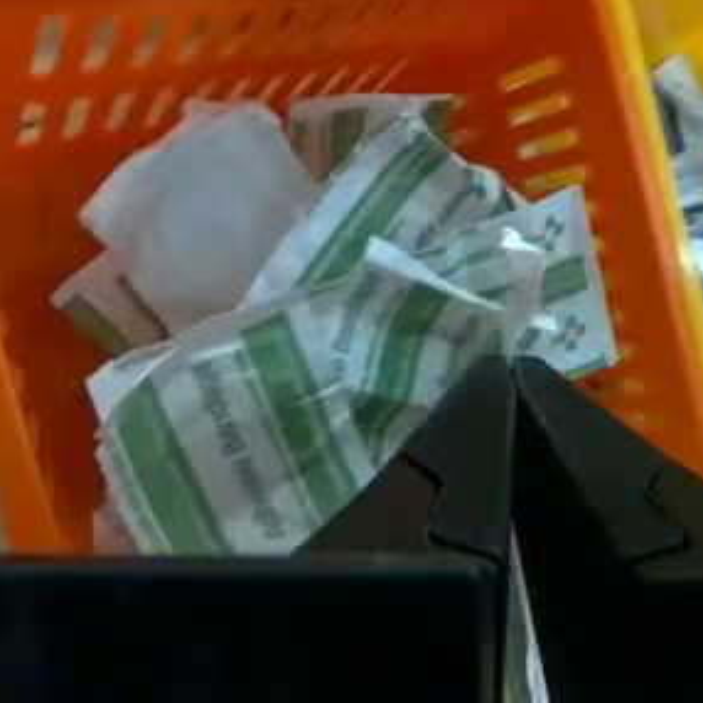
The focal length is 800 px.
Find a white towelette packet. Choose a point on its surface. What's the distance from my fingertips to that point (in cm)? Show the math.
Where the fingertips would meet: at (508, 406), depth ≈ 11.0 cm
White towelette packet: at (190, 215), depth ≈ 12.2 cm
Ahead = object depth - fingertip depth = 12.2 - 11.0 = 1.2 cm
Right of the fingertips ≈ -4.7 cm
Down from the fingertips ≈ -2.7 cm
Total distance = √(ahead² + right² + down²) = √(1.2² + (-4.7)² + (-2.7)²) = 5.6 cm
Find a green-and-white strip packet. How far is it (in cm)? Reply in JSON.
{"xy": [333, 121], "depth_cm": 14.9}
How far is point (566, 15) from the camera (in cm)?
14.5
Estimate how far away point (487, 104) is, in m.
0.162
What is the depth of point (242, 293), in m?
0.126
